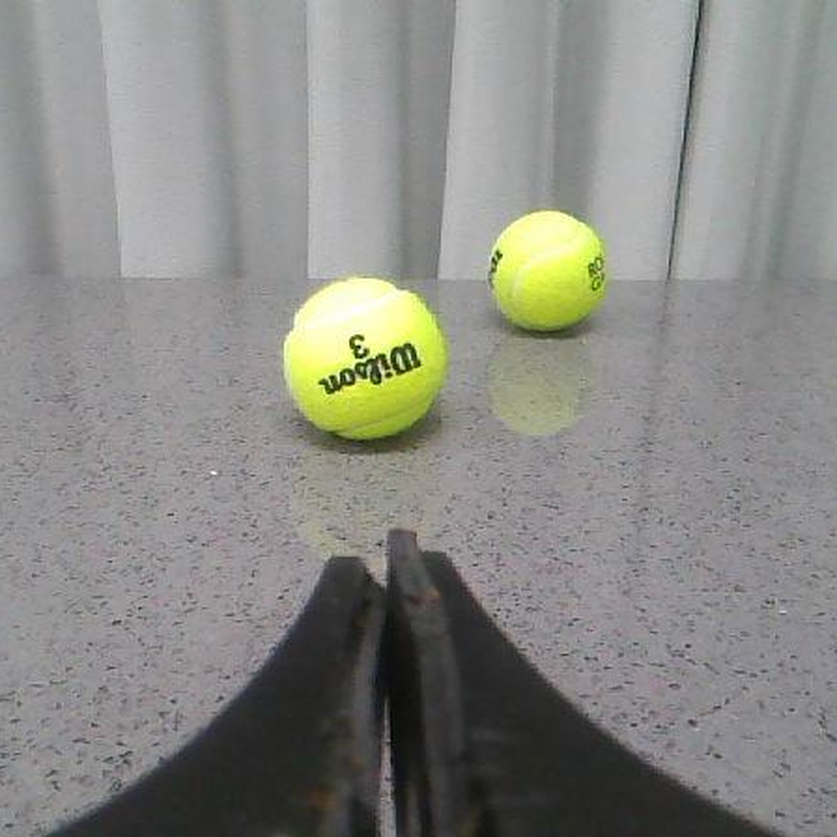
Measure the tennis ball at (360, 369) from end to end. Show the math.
Actual size ≈ 6.8 cm
Edges: (334, 432), (395, 285)
Size in the image = √((395 − 334)² + (432 − 285)²) = 159 px
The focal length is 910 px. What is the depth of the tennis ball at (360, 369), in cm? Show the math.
Distance = focal length × actual size / size in the image = 910 × 6.8 / 159 = 38.9 cm
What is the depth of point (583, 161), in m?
0.650
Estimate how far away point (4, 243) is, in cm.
68.7
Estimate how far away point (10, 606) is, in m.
0.293
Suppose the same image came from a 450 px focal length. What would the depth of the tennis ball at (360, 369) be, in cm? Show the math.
Distance = focal length × actual size / size in the image = 450 × 6.8 / 159 = 19.2 cm
